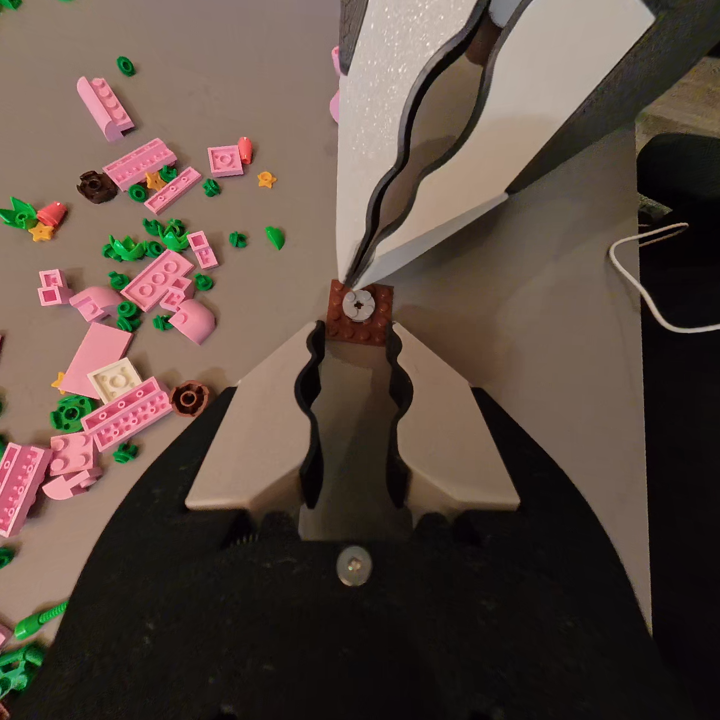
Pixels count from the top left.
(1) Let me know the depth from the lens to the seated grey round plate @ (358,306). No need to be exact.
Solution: 151 millimeters
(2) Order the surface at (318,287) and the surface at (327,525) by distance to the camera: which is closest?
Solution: the surface at (327,525)
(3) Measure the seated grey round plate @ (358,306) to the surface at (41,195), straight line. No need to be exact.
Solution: 171 millimeters
